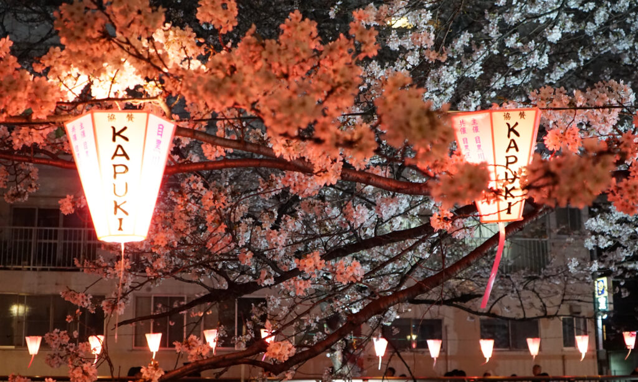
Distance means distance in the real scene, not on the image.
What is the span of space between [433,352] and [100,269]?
1013 cm

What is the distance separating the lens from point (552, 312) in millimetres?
19703

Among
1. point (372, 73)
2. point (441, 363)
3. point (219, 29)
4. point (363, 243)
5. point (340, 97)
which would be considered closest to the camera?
point (340, 97)

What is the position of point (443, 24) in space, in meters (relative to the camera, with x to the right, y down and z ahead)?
(1.80, -2.40, 8.86)

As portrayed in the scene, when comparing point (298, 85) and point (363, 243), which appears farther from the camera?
point (363, 243)

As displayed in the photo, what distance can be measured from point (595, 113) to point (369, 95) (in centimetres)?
318

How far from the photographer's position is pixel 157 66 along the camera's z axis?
3.83 m

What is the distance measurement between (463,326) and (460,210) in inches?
554

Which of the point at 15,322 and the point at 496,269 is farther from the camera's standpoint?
the point at 15,322

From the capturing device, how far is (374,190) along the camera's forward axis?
38.8 ft

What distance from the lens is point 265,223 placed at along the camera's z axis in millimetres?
8562

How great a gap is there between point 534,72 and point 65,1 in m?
9.72

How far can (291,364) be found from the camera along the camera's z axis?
4.67 m

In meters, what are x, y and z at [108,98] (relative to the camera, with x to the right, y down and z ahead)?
(-1.31, -0.58, 3.83)

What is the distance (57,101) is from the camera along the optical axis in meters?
3.92

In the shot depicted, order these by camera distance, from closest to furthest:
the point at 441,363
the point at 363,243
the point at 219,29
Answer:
the point at 219,29
the point at 363,243
the point at 441,363

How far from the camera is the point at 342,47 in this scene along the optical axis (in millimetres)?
3588

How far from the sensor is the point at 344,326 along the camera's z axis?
4.83 metres

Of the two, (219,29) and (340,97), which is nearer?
(340,97)

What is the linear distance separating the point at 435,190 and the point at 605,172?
2.51ft

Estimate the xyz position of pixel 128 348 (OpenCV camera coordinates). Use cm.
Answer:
(-532, 440, 1717)

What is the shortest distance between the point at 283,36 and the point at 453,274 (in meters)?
2.91

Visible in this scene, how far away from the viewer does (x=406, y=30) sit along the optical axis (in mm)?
11219
